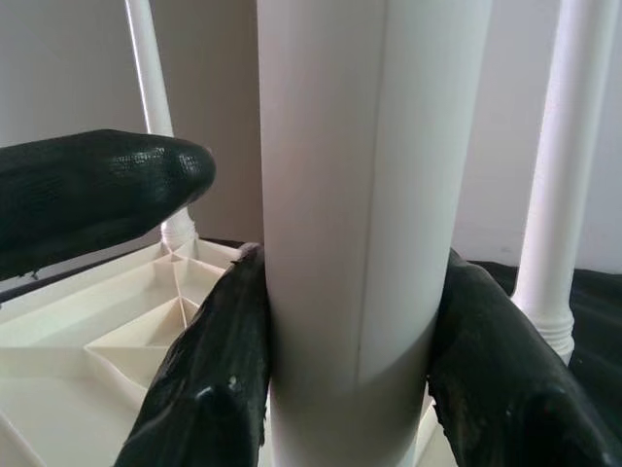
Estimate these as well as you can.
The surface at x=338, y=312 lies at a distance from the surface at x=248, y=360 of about 16 millimeters.
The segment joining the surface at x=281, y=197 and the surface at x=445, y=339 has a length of 38 millimeters.
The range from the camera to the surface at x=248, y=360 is 60 millimeters.
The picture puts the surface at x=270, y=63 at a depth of 62 millimeters.
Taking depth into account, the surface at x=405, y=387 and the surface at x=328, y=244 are 32 millimeters apart.
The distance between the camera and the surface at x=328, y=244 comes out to 61 millimeters.
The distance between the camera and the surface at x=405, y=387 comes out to 72 millimeters.
